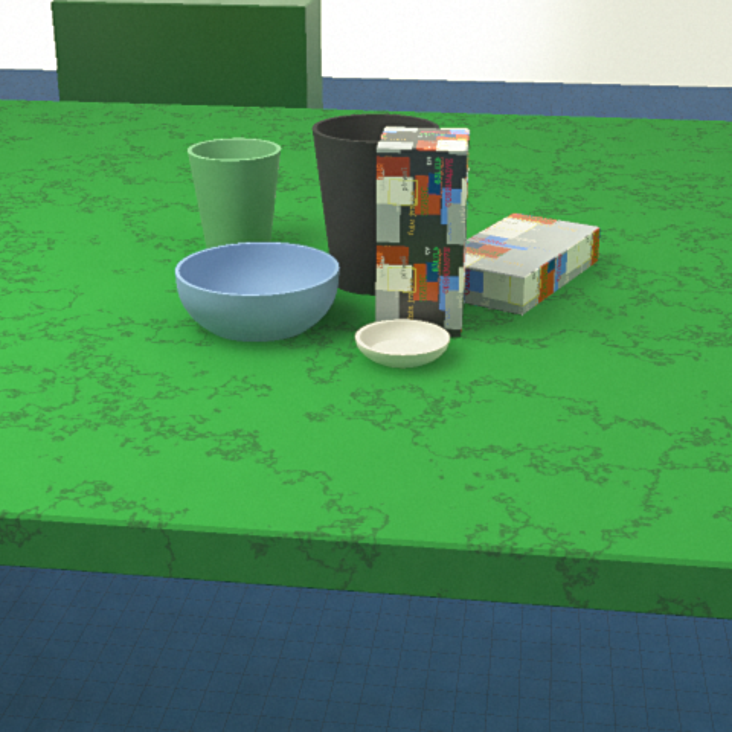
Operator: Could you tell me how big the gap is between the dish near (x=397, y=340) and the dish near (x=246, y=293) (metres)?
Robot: 0.031
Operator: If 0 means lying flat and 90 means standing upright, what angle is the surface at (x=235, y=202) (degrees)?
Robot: 82
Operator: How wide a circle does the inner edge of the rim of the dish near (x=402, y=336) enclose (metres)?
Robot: 0.051
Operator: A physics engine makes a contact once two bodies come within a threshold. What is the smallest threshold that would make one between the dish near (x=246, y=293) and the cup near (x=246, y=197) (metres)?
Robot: 0.074
